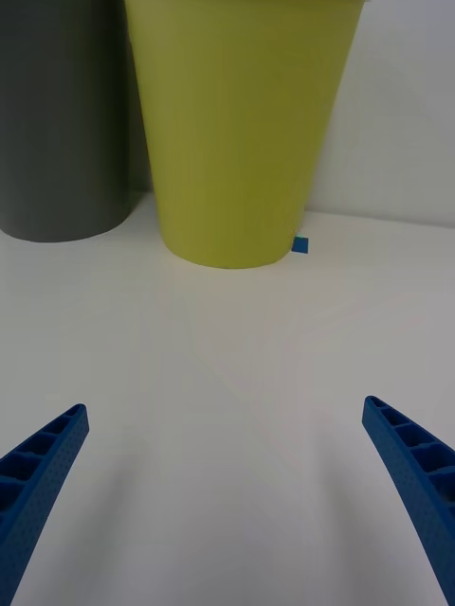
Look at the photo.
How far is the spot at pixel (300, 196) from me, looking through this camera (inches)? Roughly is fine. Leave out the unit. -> 15
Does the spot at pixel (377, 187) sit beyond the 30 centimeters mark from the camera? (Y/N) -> Y
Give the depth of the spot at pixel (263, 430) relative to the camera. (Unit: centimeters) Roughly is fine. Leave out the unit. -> 24
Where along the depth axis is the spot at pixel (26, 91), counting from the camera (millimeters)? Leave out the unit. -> 312
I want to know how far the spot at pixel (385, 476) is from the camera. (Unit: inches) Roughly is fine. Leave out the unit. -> 8
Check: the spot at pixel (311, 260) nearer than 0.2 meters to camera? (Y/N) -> N
